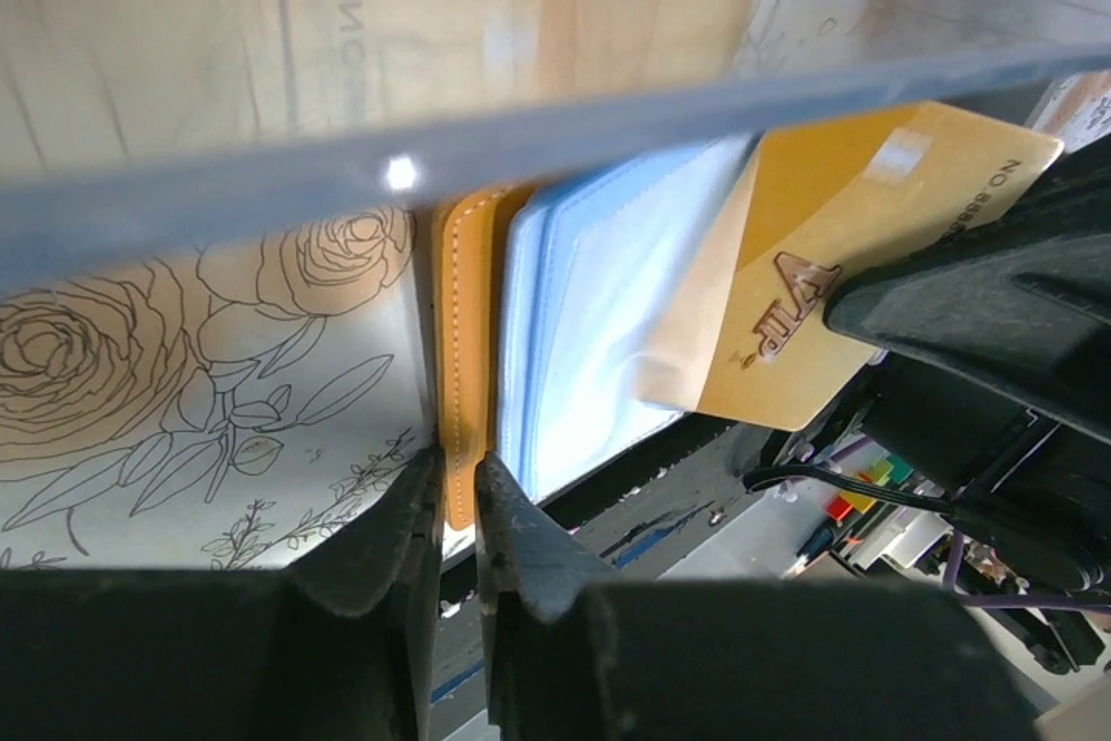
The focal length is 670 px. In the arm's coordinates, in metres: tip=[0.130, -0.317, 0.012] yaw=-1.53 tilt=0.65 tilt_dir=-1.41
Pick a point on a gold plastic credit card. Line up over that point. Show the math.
Gold plastic credit card: pixel (826, 232)
Where the gripper would land: (454, 461)
Offset right in the picture: about 0.079 m
Offset up in the picture: about 0.043 m
Picture right, in the arm's axes = (cos(yaw), sin(yaw)) = (cos(-1.53), sin(-1.53)) = (0.041, -0.999)
Picture up, in the arm's axes = (-sin(yaw), cos(yaw)) = (0.999, 0.041)
Move = offset right * picture right + offset up * picture up = 0.079 * (0.041, -0.999) + 0.043 * (0.999, 0.041) = (0.046, -0.077) m
Target = tip + move = (0.130, -0.317) + (0.046, -0.077) = (0.176, -0.394) m
Length of the move = sqrt(0.046^2 + (-0.077)^2) = 0.090 m
Lined up to begin with (within 0.02 m)? 0.090 >= 0.02, so no
